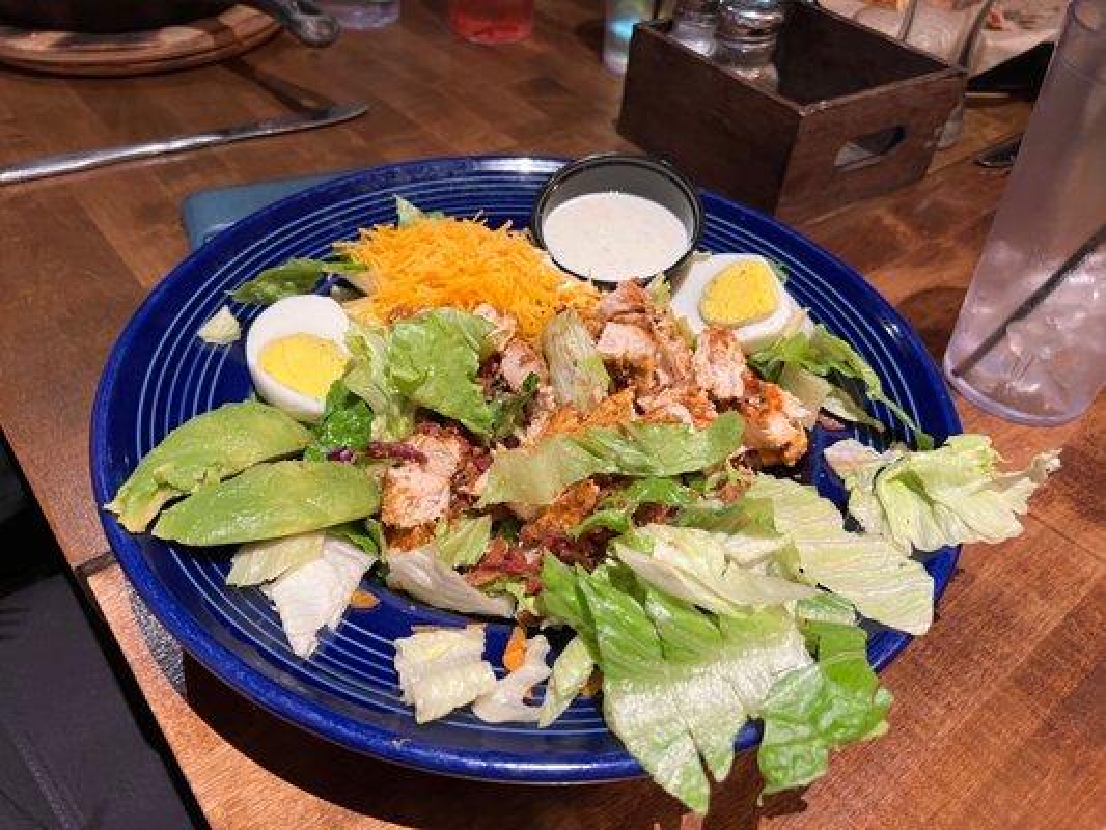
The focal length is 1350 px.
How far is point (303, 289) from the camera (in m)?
0.521
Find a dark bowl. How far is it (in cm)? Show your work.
Position in the image: (631, 183)
Endpoints: (542, 189), (702, 208)
Size in pixels = sqrt((702 - 542)^2 + (208 - 189)^2) = 161 px
Actual size ≈ 6.8 cm
Distance from the camera = focal length * actual size / size in pixels = 1350 * 6.8 / 161 = 57.0 cm
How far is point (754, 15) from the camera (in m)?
0.635
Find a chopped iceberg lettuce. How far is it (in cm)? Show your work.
Position in the image: (606, 457)
Endpoints: (488, 480), (739, 432)
Size in pixels = sqrt((739 - 488)^2 + (480 - 432)^2) = 256 px
Actual size ≈ 8.3 cm
Distance from the camera = focal length * actual size / size in pixels = 1350 * 8.3 / 256 = 43.8 cm
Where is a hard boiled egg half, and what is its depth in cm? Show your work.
Position in the image: (739, 299)
Endpoints: (683, 281), (812, 326)
Size in pixels = sqrt((812 - 683)^2 + (326 - 281)^2) = 137 px
Actual size ≈ 5.2 cm
Distance from the camera = focal length * actual size / size in pixels = 1350 * 5.2 / 137 = 51.2 cm
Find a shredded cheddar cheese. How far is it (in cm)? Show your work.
Position in the image: (459, 272)
Endpoints: (339, 247), (594, 289)
Size in pixels = sqrt((594 - 339)^2 + (289 - 247)^2) = 258 px
Actual size ≈ 9.7 cm
Distance from the camera = focal length * actual size / size in pixels = 1350 * 9.7 / 258 = 50.8 cm
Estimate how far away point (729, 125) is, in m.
0.623
